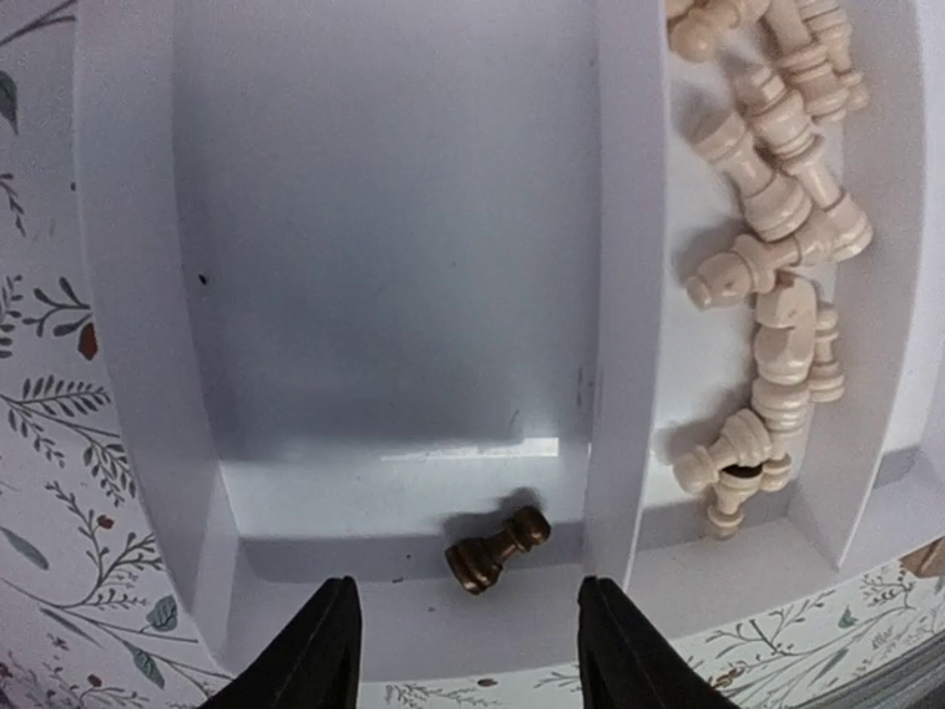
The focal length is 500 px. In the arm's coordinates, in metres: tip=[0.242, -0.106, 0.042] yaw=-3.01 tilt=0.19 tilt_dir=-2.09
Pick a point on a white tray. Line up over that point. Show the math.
White tray: at (437, 207)
Where the gripper would land: (453, 502)
Error right in the picture ~ -0.003 m
Error up in the picture ~ 0.075 m
Picture right, in the arm's axes = (cos(yaw), sin(yaw)) = (cos(-3.01), sin(-3.01)) = (-0.991, -0.131)
Picture up, in the arm's axes = (-sin(yaw), cos(yaw)) = (0.131, -0.991)
Move = error right * picture right + error up * picture up = -0.003 * (-0.991, -0.131) + 0.075 * (0.131, -0.991) = (0.013, -0.074) m
Goal = tip + move = (0.242, -0.106) + (0.013, -0.074) = (0.255, -0.180) m
Distance to move = sqrt(0.013**2 + (-0.074)**2) = 0.075 m
Lined up to begin with (within 0.02 m)? 0.075 >= 0.02, so no
